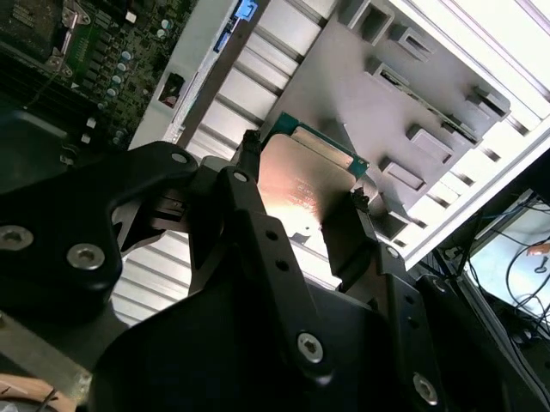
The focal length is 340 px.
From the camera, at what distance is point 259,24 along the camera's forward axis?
331mm

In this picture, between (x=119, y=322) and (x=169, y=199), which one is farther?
(x=169, y=199)

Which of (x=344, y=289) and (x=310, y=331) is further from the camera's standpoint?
(x=344, y=289)

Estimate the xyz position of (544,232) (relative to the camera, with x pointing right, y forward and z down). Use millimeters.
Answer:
(1077, 1339, 110)

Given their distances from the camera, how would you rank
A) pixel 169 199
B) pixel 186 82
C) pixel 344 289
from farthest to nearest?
pixel 186 82, pixel 344 289, pixel 169 199

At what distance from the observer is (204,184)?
10.7 centimetres

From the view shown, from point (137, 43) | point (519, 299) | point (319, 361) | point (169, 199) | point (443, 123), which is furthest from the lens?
point (519, 299)

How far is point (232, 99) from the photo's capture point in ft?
1.21

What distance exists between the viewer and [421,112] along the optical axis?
36.9cm

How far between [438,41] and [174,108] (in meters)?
0.28

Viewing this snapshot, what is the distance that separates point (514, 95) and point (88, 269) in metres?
0.45

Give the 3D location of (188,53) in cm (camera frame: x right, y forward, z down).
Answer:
(-4.7, 18.6, -8.3)

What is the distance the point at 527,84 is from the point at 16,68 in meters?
0.52

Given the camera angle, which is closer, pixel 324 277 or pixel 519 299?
pixel 324 277

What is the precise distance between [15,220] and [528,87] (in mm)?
458

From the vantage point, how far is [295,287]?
74 millimetres

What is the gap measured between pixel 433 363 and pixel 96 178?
3.51 inches

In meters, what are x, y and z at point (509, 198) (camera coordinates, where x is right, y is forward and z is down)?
(0.894, 1.280, -0.022)

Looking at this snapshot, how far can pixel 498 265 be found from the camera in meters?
1.45

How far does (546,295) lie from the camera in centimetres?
155.4

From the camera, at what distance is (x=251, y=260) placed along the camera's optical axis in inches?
3.07

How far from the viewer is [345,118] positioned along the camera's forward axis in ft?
1.23

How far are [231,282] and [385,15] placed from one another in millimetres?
296
